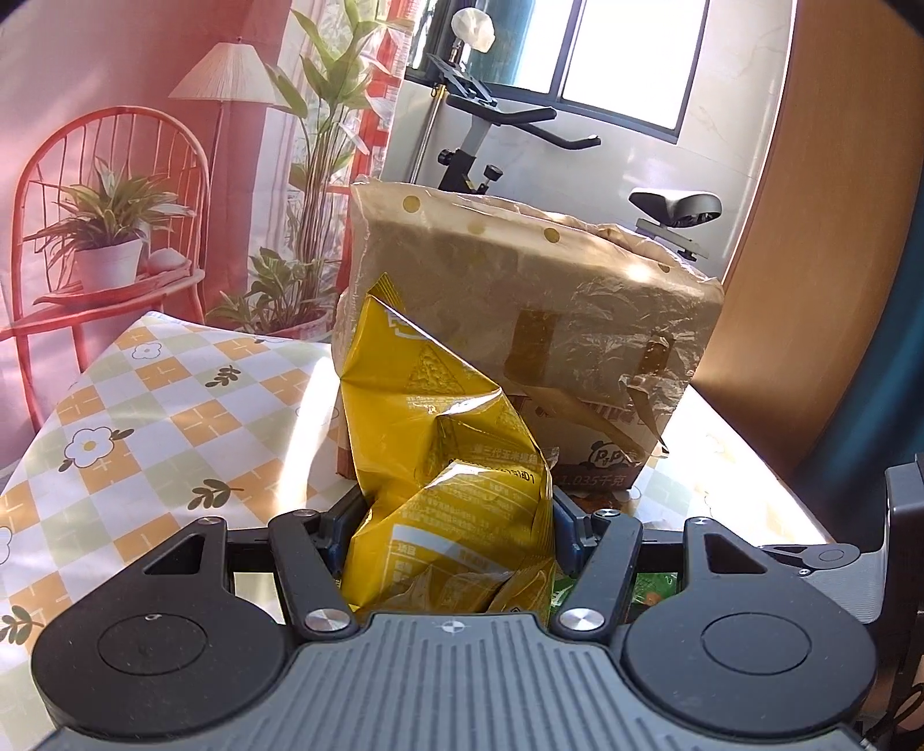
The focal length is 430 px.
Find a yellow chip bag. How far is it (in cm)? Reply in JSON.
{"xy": [457, 533], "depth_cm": 10.7}
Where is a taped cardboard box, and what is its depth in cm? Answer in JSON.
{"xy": [592, 324], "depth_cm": 29.1}
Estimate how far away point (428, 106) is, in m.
1.381
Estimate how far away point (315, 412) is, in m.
0.415
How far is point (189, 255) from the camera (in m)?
0.706
